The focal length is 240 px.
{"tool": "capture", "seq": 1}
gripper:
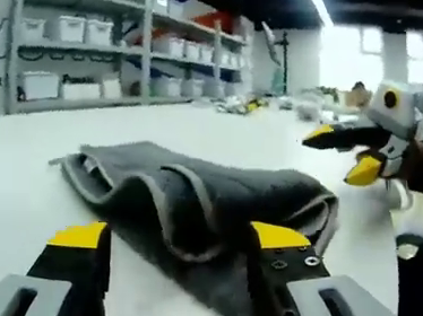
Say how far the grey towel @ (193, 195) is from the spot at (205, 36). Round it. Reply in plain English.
Roughly 4.2 meters in a straight line.

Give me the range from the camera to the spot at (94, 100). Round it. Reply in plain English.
It's roughly 2.3 meters from the lens.

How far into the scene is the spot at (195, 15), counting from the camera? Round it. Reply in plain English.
About 4.0 meters.

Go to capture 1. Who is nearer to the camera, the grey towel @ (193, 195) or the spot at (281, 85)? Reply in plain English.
Going with the grey towel @ (193, 195).

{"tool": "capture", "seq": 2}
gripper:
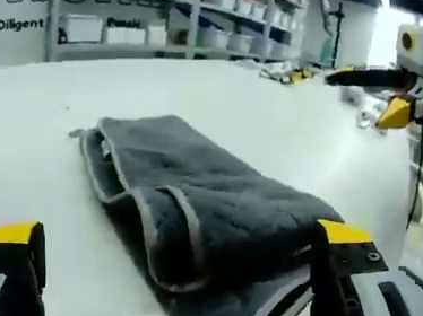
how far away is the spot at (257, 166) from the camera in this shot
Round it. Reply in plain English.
It's roughly 0.4 meters from the lens.

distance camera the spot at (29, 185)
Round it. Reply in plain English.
0.2 meters or so.

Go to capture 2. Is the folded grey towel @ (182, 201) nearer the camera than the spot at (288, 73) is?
yep

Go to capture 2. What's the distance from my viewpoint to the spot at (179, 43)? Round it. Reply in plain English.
3.0 meters from the camera.

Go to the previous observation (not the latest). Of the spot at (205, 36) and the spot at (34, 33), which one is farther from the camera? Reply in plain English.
Probably the spot at (205, 36).

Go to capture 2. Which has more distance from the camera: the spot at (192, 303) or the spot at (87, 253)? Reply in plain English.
The spot at (87, 253) is further away.

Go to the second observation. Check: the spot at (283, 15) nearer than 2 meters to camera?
nope

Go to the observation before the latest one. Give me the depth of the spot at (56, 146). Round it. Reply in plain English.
Its depth is about 0.4 meters.

